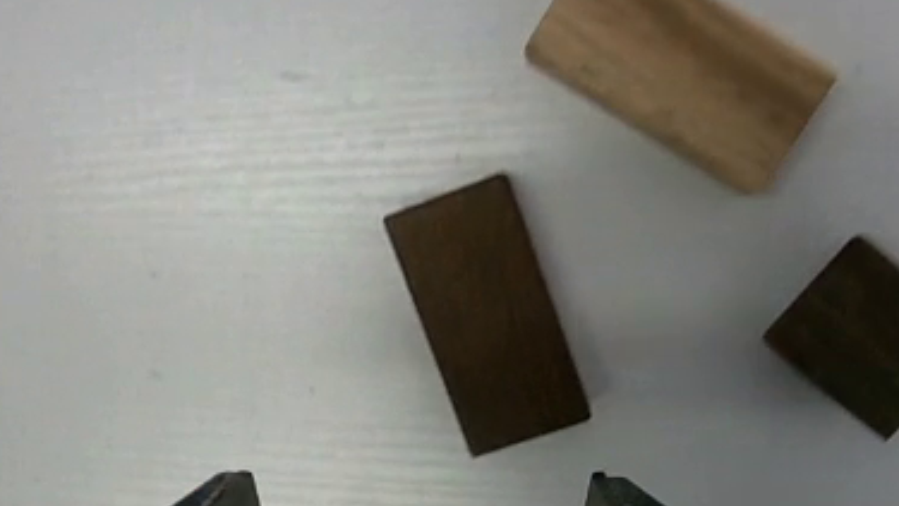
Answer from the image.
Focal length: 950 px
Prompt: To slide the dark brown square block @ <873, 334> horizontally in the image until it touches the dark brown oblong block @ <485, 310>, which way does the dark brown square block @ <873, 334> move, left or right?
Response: left

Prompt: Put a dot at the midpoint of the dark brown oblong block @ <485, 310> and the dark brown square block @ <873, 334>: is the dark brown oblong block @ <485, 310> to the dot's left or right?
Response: left

